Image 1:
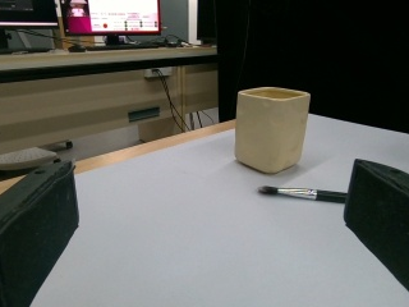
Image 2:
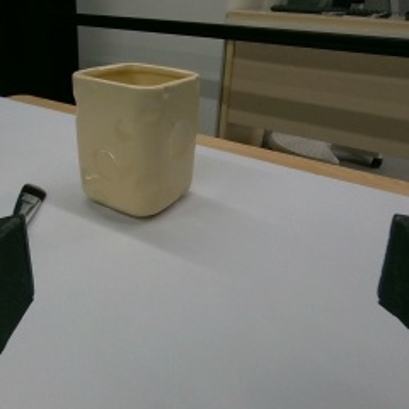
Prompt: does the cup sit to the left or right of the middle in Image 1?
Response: right

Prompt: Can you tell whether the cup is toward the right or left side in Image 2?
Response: left

